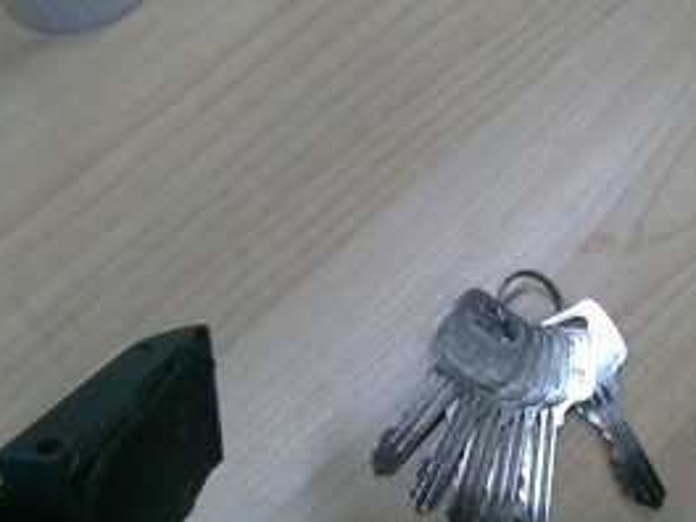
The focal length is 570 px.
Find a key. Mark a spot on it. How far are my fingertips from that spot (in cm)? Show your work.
Where the fingertips would meet: at (455, 354), depth ≈ 11.4 cm
Key: at (481, 349), depth ≈ 14.1 cm
Ahead = object depth - fingertip depth = 14.1 - 11.4 = 2.7 cm
Right of the fingertips ≈ 0.9 cm
Down from the fingertips ≈ 0.1 cm
Distance = sqrt(ahead^2 + right^2 + down^2) = sqrt(2.7^2 + 0.9^2 + 0.1^2) = 2.8 cm
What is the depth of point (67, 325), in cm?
15.6
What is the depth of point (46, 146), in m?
0.17
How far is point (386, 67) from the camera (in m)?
0.17
